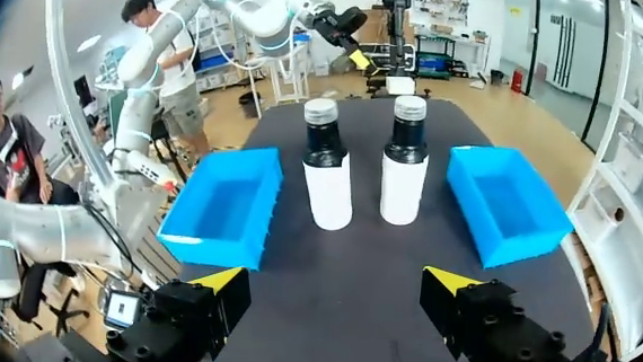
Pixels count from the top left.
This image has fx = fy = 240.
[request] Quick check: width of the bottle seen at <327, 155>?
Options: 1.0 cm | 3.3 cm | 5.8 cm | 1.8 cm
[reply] 5.8 cm
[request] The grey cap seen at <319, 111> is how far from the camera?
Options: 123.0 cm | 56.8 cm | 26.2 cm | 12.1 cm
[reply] 26.2 cm
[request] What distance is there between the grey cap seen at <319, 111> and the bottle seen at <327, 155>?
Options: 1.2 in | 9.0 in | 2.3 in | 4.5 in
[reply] 2.3 in
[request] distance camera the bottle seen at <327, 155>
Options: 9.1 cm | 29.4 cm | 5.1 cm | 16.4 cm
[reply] 29.4 cm
